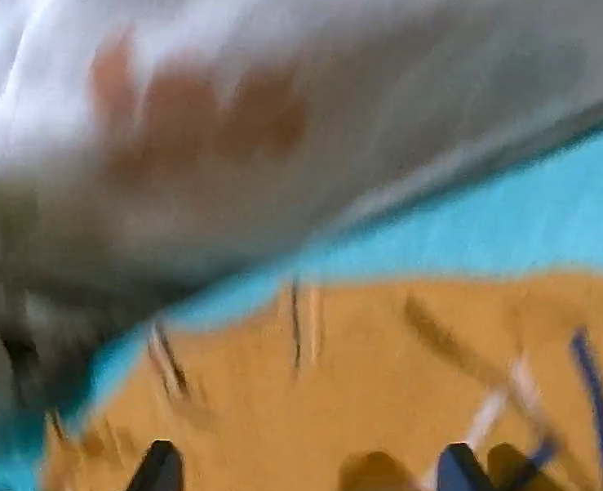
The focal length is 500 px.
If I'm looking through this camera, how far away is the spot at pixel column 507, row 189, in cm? About 20.0 cm
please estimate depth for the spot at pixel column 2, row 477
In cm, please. About 51.7 cm
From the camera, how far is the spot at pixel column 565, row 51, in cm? About 12.4 cm
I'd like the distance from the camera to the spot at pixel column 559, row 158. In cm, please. About 18.8 cm
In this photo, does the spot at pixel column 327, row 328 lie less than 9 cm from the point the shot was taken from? No
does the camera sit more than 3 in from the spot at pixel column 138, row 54 Yes
